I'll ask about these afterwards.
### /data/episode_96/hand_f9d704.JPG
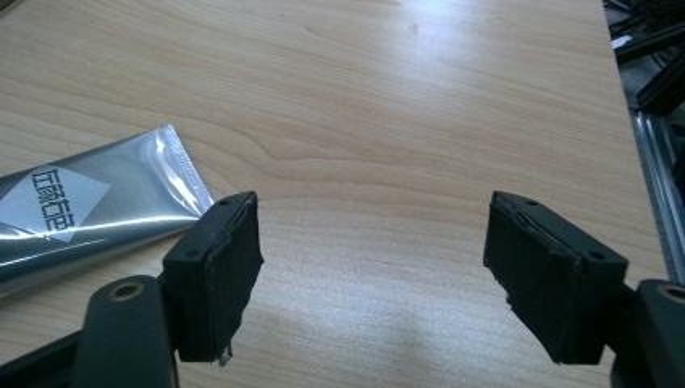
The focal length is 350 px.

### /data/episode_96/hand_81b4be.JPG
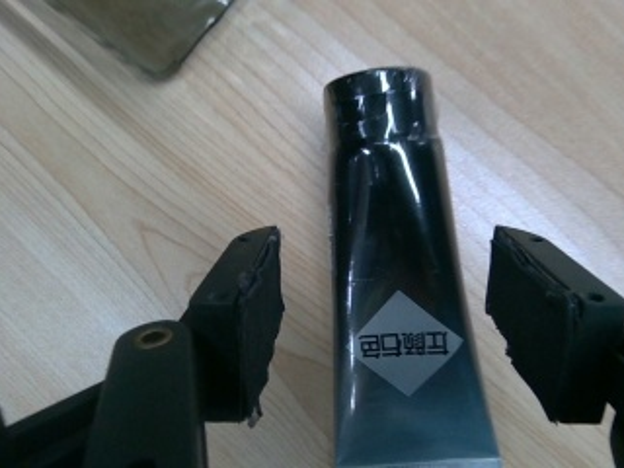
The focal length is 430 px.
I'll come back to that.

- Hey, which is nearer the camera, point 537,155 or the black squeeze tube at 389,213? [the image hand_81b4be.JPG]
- The black squeeze tube at 389,213
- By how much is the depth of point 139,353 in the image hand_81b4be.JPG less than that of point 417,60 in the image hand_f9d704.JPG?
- 16.1 cm
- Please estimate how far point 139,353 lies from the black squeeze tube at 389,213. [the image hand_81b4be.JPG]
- 8.3 cm
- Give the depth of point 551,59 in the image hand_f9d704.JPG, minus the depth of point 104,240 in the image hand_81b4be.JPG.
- 5.6 cm
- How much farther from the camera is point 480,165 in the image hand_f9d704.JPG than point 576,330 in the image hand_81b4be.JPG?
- 12.1 cm
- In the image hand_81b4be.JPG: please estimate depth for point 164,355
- 6.6 cm
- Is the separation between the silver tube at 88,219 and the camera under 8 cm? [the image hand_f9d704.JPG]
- No
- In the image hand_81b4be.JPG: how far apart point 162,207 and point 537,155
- 15.1 cm
